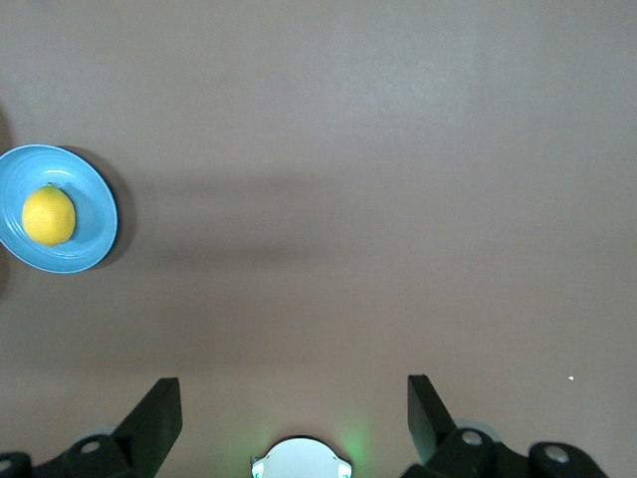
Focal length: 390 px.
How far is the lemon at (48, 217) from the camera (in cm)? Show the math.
Real span ≈ 7.8 cm
Opposite edges: (33, 240), (64, 194)
Span in the image = √((64 − 33)² + (240 − 194)²) = 55 px
Distance from the camera = focal length × real span / span in the image = 390 × 7.8 / 55 = 55.3 cm
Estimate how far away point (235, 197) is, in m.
0.585
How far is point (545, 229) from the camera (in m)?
0.589
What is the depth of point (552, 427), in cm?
69.1
